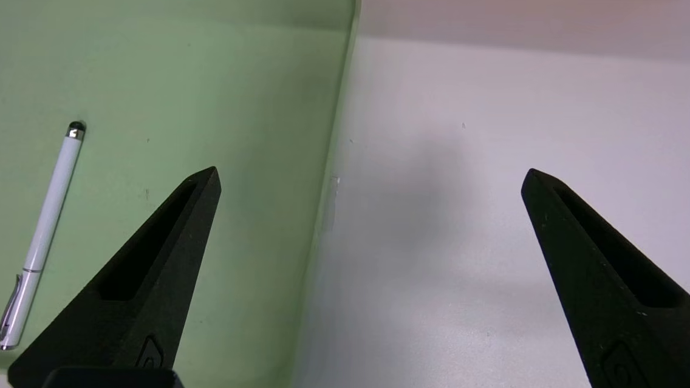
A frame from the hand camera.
From where this photo was taken, how far away is the point at column 237, row 356 (cm)?
Answer: ~21.4 cm
Is the point at column 599, row 366 in front of the bench seen at column 459, row 318, as seen from the camera? (Y/N)
Answer: Y
how far the point at column 237, row 356 from the bench seen at column 459, row 318
I need it in cm.
Answer: ~12.2 cm
At what distance from the camera does the point at column 96, row 339 appear (cm)?
Answer: ~6.3 cm
Determine whether the point at column 525, row 87 is located at a distance greater than 11 cm from the camera. (Y/N)
Answer: Y
What distance separates the point at column 341, row 212 from the camera (cm)?
Answer: ~22.0 cm
